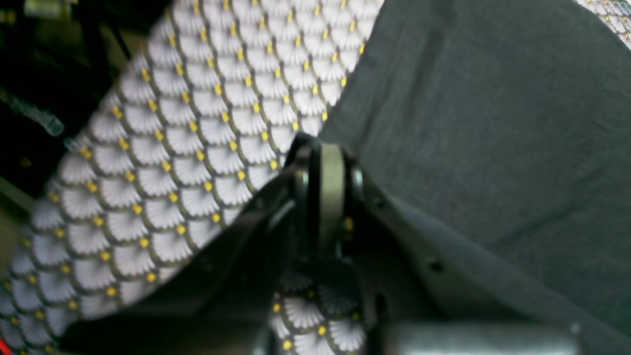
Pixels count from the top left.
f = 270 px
Taking depth into account, the T-shirt located at column 493, row 123 and the spot at pixel column 446, row 50 are 3.4 inches apart.
Taking depth into account, the spot at pixel column 378, row 83 and the spot at pixel column 452, row 92 are 2.8 inches apart.
Taking depth into account, the spot at pixel column 124, row 160 and the spot at pixel column 197, row 146 are 2.3 inches apart.
Taking depth into account, the spot at pixel column 18, row 301 and the spot at pixel column 468, row 144 are 14.9 inches apart.
As far as I can tell, the T-shirt located at column 493, row 123 is 9.8 inches from the camera.
Looking at the spot at pixel column 124, row 160 and the spot at pixel column 378, row 83, what sits nearer the lens is the spot at pixel column 124, row 160.
The distance from the camera to the spot at pixel column 197, row 146 comes out to 9.0 inches.
